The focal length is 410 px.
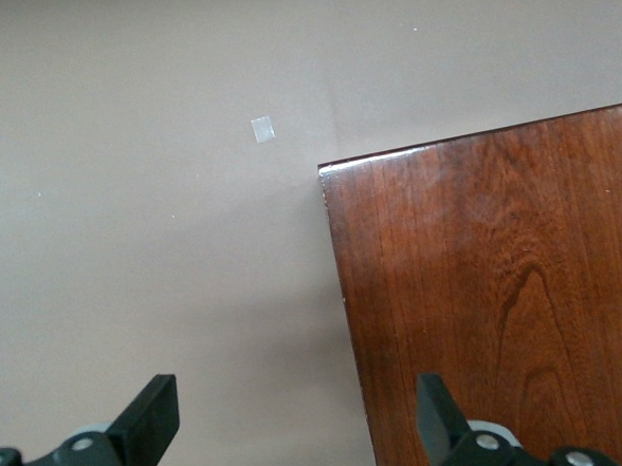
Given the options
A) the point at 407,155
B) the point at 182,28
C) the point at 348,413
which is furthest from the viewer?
the point at 348,413

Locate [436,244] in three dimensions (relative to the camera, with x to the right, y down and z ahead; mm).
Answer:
(102, 10, 335)

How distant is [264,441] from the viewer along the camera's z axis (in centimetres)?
56.9

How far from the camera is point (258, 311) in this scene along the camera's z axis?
55.4 centimetres

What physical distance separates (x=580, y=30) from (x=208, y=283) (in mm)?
574

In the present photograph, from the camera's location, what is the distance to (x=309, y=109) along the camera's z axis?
531 millimetres

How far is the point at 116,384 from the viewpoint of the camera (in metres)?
0.565

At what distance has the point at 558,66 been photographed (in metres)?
0.523

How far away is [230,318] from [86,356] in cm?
21.3

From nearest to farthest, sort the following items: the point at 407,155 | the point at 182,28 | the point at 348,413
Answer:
the point at 407,155
the point at 182,28
the point at 348,413

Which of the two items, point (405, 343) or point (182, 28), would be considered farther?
point (182, 28)

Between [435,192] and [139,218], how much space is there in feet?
1.291

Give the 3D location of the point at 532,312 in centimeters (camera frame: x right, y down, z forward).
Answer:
(18.4, 6.6, 33.8)

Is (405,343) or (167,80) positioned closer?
(405,343)

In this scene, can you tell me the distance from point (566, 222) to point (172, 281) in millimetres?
458

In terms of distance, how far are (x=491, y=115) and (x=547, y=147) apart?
0.727 ft

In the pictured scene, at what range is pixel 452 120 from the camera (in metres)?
0.531

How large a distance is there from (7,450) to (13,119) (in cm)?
57.6

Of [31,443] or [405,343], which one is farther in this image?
[31,443]

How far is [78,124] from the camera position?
53.6cm

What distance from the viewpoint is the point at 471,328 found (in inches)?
13.38

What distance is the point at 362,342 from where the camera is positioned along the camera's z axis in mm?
342

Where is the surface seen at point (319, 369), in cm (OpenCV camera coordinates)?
(1.2, 18.8, 55.9)
